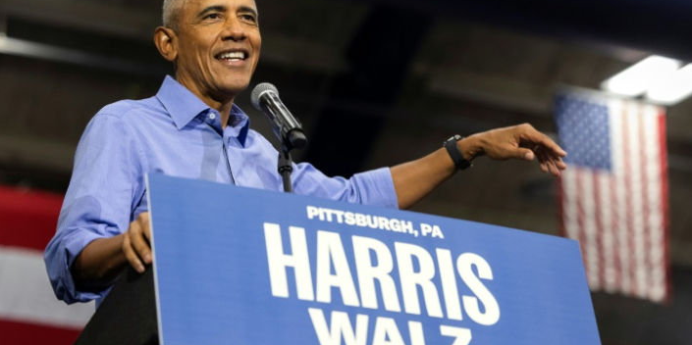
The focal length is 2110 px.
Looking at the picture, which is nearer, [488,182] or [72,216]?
[72,216]

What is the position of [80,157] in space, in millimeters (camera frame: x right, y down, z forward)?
(-422, -24, 3358)

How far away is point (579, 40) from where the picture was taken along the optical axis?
7.17 meters

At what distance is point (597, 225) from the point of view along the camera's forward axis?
41.8ft

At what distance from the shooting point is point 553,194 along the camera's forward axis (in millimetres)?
18762

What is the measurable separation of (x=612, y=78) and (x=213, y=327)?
14.1 meters

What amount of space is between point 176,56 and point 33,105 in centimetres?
1194

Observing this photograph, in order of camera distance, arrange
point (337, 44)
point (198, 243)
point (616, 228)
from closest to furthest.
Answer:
point (198, 243)
point (616, 228)
point (337, 44)

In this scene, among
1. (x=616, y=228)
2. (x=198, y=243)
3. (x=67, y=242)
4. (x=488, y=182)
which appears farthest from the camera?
(x=488, y=182)

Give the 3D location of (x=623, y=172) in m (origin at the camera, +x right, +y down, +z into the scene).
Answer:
(1.70, 0.00, 12.90)

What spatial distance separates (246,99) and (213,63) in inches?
466

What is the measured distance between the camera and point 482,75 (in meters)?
16.7

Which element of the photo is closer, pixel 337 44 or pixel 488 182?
pixel 337 44

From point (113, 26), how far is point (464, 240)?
11.9 meters

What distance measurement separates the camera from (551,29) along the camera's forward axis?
7064 millimetres

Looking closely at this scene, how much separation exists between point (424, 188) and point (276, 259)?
1718 mm

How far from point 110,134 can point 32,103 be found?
12.5m

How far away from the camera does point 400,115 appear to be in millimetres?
15827

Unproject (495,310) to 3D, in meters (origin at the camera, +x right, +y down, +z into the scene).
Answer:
(0.20, 0.19, 2.85)

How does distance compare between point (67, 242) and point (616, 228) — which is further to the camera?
point (616, 228)

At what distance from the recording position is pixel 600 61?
53.9ft

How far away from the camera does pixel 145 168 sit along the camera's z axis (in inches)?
135

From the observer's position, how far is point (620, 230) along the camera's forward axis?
12685mm
